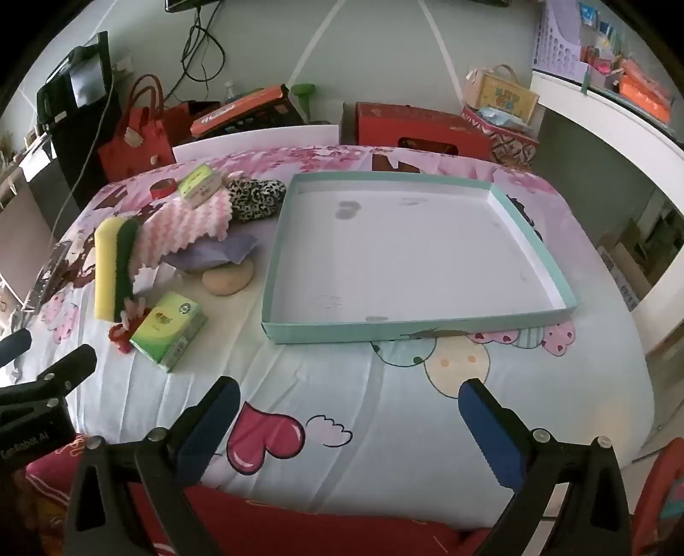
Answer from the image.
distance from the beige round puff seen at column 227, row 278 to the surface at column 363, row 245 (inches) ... 5
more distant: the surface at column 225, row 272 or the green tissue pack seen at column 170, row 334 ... surface at column 225, row 272
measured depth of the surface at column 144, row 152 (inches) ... 18
